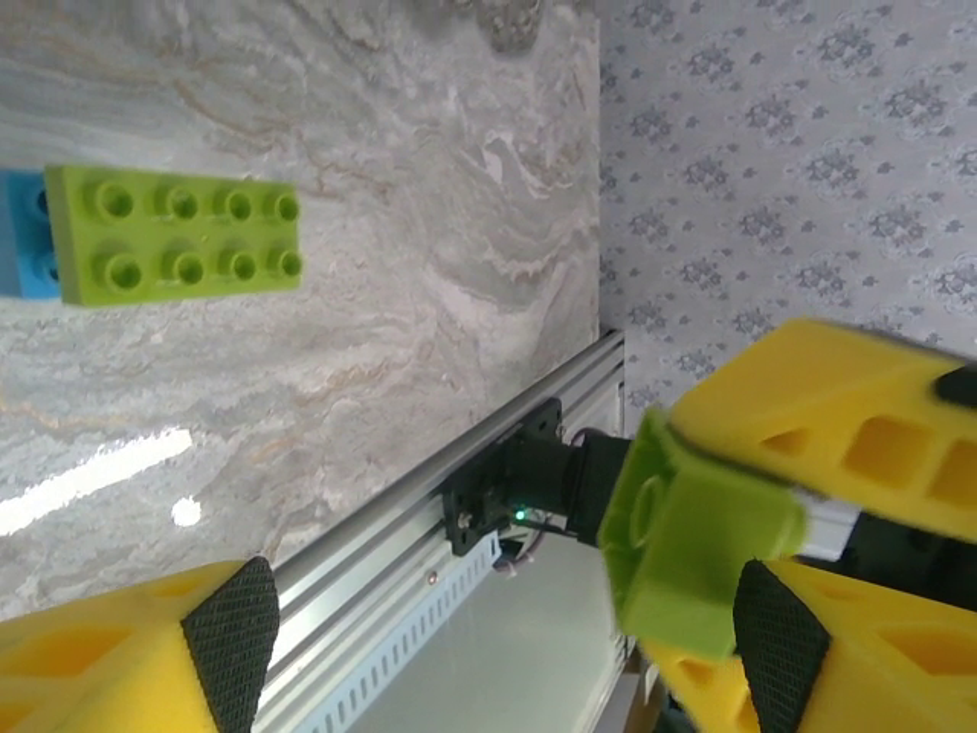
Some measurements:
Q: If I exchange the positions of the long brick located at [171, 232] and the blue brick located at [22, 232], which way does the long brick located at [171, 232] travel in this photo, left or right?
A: left
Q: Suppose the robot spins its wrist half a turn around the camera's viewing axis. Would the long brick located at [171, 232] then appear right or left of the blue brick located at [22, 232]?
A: left
